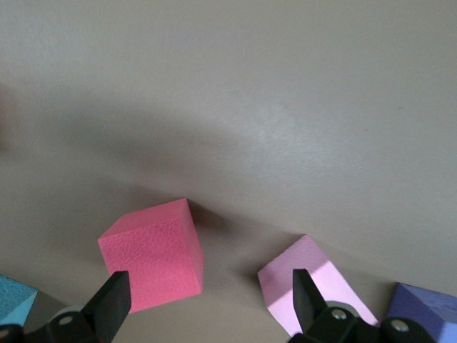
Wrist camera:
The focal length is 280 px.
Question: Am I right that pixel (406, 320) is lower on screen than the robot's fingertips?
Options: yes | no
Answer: yes

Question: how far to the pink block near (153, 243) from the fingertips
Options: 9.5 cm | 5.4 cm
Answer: 5.4 cm

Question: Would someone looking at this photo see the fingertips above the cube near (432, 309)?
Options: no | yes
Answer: yes

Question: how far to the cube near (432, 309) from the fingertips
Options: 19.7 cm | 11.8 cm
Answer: 19.7 cm

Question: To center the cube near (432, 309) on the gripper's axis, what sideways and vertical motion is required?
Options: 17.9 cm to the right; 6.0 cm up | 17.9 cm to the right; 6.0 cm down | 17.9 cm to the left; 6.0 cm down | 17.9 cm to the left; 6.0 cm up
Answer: 17.9 cm to the right; 6.0 cm down

